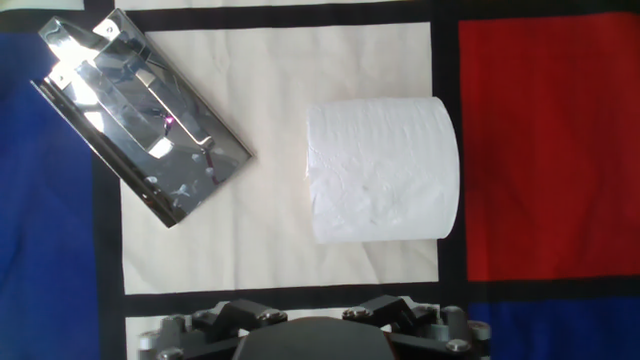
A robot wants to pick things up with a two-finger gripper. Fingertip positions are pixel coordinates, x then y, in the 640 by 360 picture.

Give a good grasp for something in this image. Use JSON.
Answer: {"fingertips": [[135, 206], [156, 186]]}

